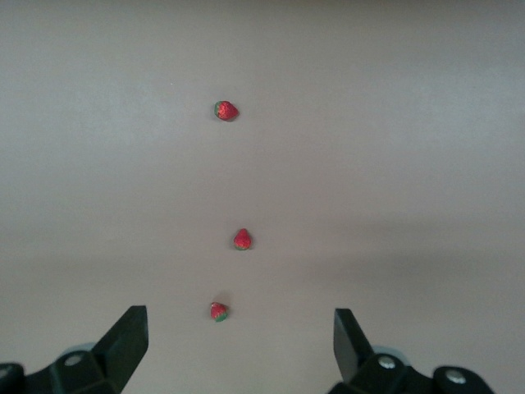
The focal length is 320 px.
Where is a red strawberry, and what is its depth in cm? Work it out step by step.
Location: (226, 111)
Edge pixels: (214, 110), (237, 110)
Apparent size = 237 - 214 = 23 px
Real size ≈ 4.0 cm
Depth = focal length * real size / apparent size = 320 * 4.0 / 23 = 55.7 cm
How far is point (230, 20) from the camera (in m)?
0.537
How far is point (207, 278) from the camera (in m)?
0.610
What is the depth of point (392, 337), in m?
0.627
